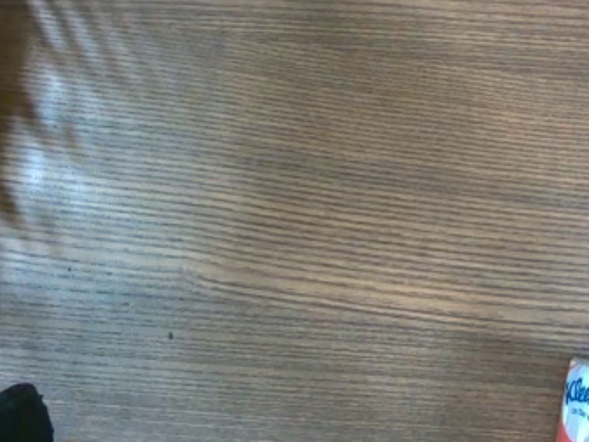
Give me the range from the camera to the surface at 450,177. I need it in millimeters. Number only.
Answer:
215
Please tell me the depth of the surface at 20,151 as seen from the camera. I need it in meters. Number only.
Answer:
0.225
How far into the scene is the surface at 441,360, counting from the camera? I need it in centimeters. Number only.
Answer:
20.6
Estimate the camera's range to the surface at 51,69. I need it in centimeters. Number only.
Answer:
22.9
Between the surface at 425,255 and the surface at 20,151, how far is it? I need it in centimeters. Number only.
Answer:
16.0
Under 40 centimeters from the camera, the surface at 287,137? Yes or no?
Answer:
yes
